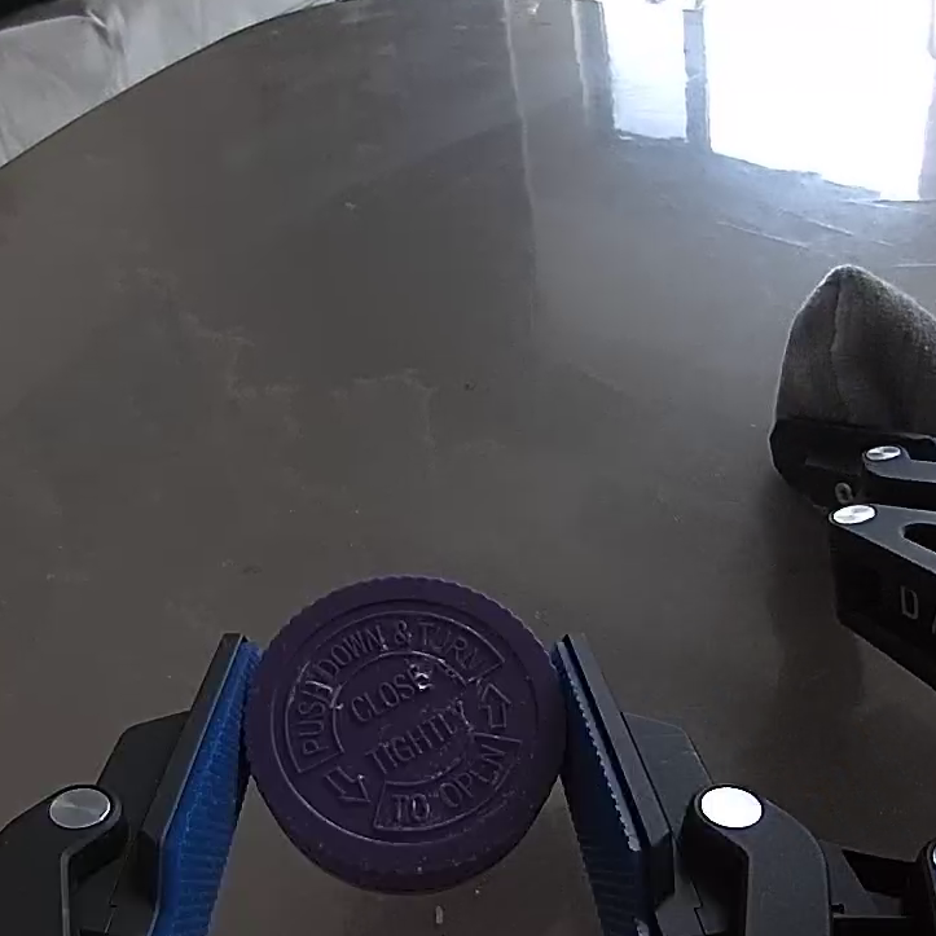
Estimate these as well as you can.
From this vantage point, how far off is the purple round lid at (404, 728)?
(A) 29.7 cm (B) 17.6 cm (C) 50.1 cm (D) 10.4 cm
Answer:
D
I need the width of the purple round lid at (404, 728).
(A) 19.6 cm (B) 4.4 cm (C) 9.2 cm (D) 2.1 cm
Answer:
B
